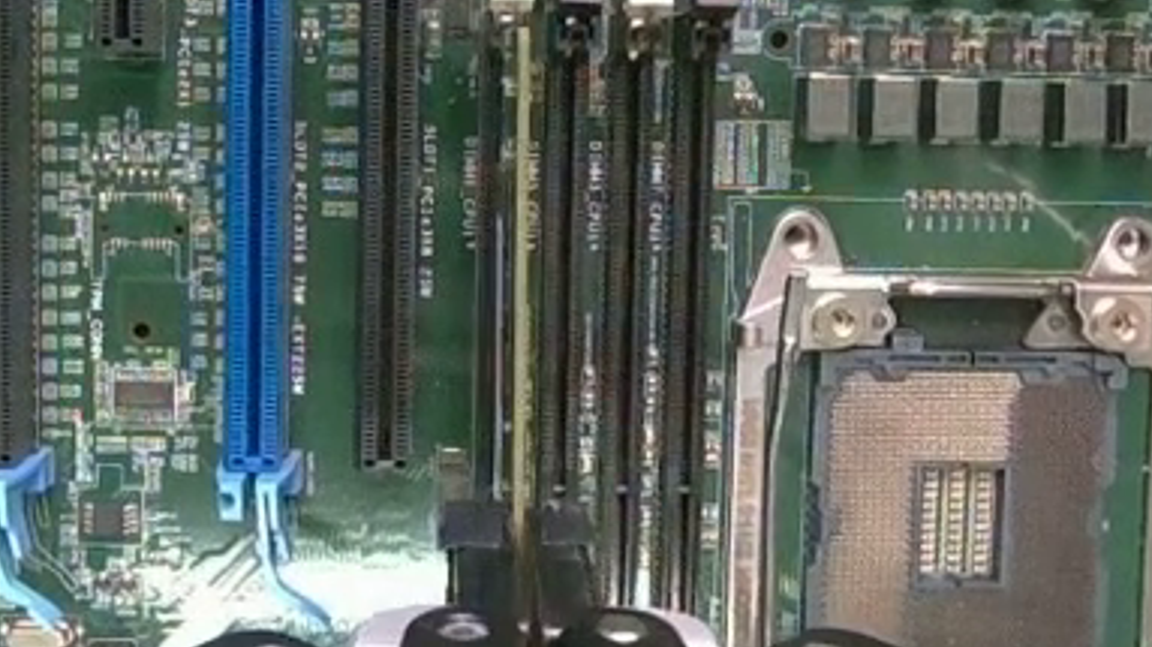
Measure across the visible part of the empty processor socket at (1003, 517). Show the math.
Actual size ≈ 4.8 cm
Edges: (823, 508), (1105, 523)
Size in the image = sqrt((1105 - 823)^2 + (523 - 508)^2) = 282 px
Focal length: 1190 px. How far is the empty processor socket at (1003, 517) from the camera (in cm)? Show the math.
Depth = focal length * actual size / size in the image = 1190 * 4.8 / 282 = 20.3 cm
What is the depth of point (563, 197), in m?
0.191
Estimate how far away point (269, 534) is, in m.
0.181
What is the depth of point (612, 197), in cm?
19.0
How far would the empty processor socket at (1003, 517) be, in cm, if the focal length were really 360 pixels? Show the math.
Depth = focal length * actual size / size in the image = 360 * 4.8 / 282 = 6.1 cm
